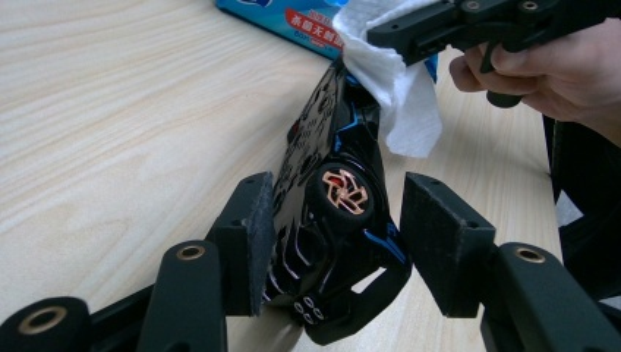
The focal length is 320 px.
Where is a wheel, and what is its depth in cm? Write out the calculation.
Location: (339, 194)
Endpoints: (315, 172), (365, 222)
Size in pixels = sqrt((365 - 315)**2 + (222 - 172)**2) = 71 px
True size ~ 1.9 cm
Depth = focal length * true size / size in pixels = 320 * 1.9 / 71 = 8.6 cm
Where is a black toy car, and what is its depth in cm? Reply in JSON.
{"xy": [339, 242], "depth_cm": 8.3}
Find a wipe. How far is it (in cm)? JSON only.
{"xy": [400, 84], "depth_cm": 14.3}
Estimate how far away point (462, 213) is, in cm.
7.0
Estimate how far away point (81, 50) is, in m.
0.188
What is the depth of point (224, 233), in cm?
6.9
